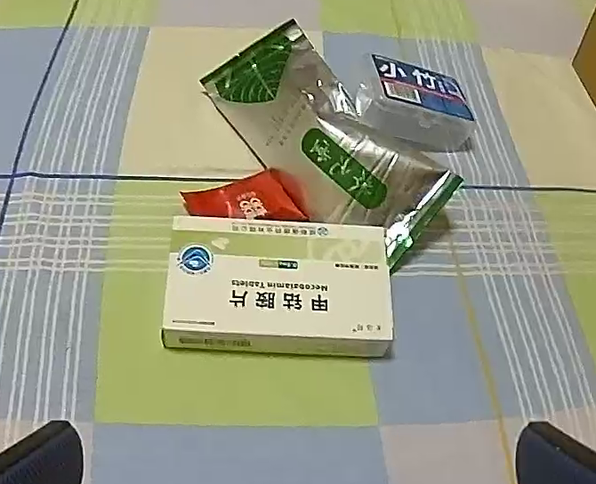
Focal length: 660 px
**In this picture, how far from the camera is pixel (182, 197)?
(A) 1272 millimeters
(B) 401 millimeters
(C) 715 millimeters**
B

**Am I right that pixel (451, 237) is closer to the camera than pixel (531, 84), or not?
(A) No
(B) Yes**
B

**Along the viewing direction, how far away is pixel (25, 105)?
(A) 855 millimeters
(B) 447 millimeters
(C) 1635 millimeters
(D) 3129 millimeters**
B

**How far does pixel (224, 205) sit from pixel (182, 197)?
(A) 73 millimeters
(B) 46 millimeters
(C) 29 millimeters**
C

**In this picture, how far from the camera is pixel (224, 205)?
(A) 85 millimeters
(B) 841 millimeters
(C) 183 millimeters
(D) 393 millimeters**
D

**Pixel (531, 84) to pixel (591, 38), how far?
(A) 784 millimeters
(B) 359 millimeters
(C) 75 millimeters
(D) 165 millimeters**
C

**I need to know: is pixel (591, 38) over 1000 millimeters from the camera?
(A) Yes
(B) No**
B

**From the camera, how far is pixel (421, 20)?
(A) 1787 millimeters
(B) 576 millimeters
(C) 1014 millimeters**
B

